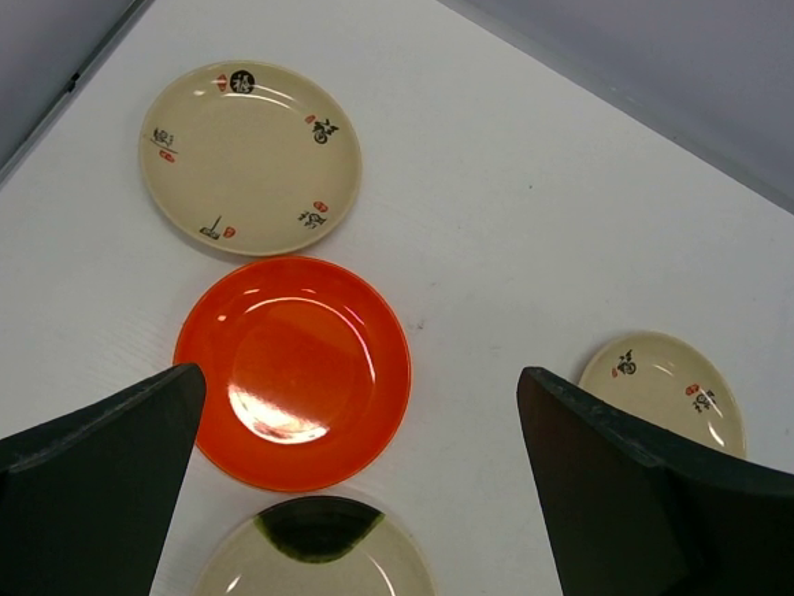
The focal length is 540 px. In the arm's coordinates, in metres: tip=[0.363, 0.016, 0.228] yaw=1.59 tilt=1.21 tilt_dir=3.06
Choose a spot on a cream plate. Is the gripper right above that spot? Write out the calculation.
Cream plate: at (318, 565)
Where the gripper would land: (282, 438)
Error right in the image ~ 0.027 m
Error up in the image ~ -0.076 m
Image right, in the arm's axes = (cos(yaw), sin(yaw)) = (cos(1.59), sin(1.59)) = (-0.019, 1.000)
Image up, in the arm's axes = (-sin(yaw), cos(yaw)) = (-1.000, -0.019)
Move = error right * image right + error up * image up = 0.027 * (-0.019, 1.000) + (-0.076) * (-1.000, -0.019) = (0.075, 0.028) m
Target = tip + move = (0.363, 0.016) + (0.075, 0.028) = (0.438, 0.044) m
Distance to move = sqrt(0.075**2 + 0.028**2) = 0.080 m
Lined up (within 0.02 m)? 0.080 >= 0.02, so no
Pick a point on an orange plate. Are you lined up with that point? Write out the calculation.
Orange plate: at (299, 347)
Where the gripper would land: (282, 438)
Error right in the image ~ 0.007 m
Error up in the image ~ 0.060 m
Image right, in the arm's axes = (cos(yaw), sin(yaw)) = (cos(1.59), sin(1.59)) = (-0.019, 1.000)
Image up, in the arm's axes = (-sin(yaw), cos(yaw)) = (-1.000, -0.019)
Move = error right * image right + error up * image up = 0.007 * (-0.019, 1.000) + 0.060 * (-1.000, -0.019) = (-0.060, 0.006) m
Target = tip + move = (0.363, 0.016) + (-0.060, 0.006) = (0.303, 0.022) m
Distance to move = sqrt((-0.060)**2 + 0.006**2) = 0.060 m
Lined up (within 0.02 m)? 0.060 >= 0.02, so no
